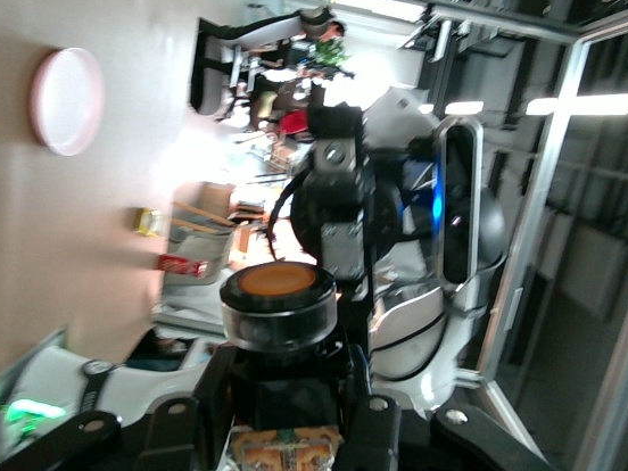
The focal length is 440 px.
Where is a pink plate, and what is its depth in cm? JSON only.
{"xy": [66, 98], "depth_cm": 74.6}
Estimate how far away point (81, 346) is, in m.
1.00
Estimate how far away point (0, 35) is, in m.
0.58
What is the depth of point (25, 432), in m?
0.74
